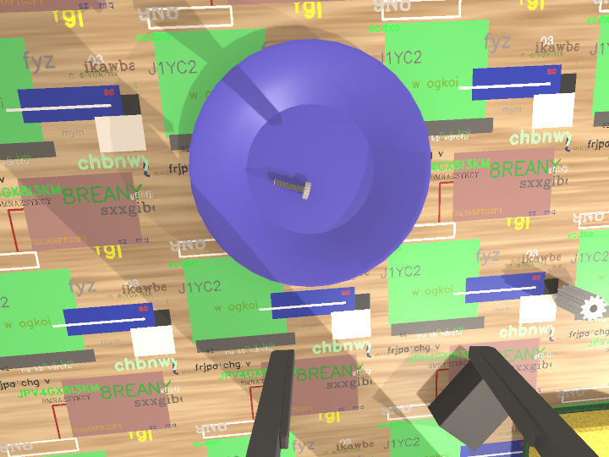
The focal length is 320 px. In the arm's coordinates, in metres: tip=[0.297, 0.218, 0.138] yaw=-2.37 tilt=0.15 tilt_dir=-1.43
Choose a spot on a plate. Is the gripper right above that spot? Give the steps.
Plate: pixel (320, 142)
Going straight down, the gripper lands at: (334, 264)
Gap right in the picture ≈ -0.006 m
Gap up in the picture ≈ 0.085 m
Picture right, in the arm's axes = (cos(yaw), sin(yaw)) = (cos(-2.37), sin(-2.37)) = (-0.717, -0.697)
Picture up, in the arm's axes = (-sin(yaw), cos(yaw)) = (0.697, -0.717)
Move = gap right × picture right + gap up × picture up = -0.006 × (-0.717, -0.697) + 0.085 × (0.697, -0.717) = (0.064, -0.057) m
New position = tip + move = (0.297, 0.218) + (0.064, -0.057) = (0.361, 0.161) m
Distance to move = √(0.064² + (-0.057)²) = 0.086 m
Lined up (within 0.02 m)? 0.086 ≥ 0.02, so no
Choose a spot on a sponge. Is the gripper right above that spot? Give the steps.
Sponge: pixel (585, 426)
Going straight down, the gripper lands at: (334, 264)
Gap right in the picture ≈ 0.201 m
Gap up in the picture ≈ -0.144 m
Picture right, in the arm's axes = (cos(yaw), sin(yaw)) = (cos(-2.37), sin(-2.37)) = (-0.717, -0.697)
Picture up, in the arm's axes = (-sin(yaw), cos(yaw)) = (0.697, -0.717)
Move = gap right × picture right + gap up × picture up = 0.201 × (-0.717, -0.697) + (-0.144) × (0.697, -0.717) = (-0.244, -0.037) m
New position = tip + move = (0.297, 0.218) + (-0.244, -0.037) = (0.053, 0.181) m
Distance to move = √((-0.244)² + (-0.037)²) = 0.247 m
Lined up (within 0.02 m)? 0.247 ≥ 0.02, so no
